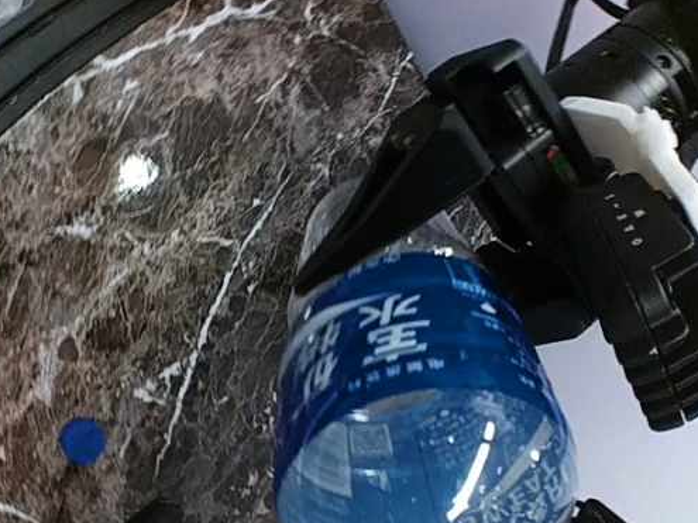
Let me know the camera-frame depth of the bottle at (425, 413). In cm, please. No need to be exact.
approximately 8 centimeters
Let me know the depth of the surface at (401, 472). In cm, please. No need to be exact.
approximately 7 centimeters
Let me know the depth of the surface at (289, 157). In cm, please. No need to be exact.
approximately 42 centimeters
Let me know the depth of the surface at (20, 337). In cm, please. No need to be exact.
approximately 25 centimeters
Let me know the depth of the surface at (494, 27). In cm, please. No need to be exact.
approximately 54 centimeters
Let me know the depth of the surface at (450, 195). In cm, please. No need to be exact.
approximately 13 centimeters
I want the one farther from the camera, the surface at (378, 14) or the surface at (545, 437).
the surface at (378, 14)
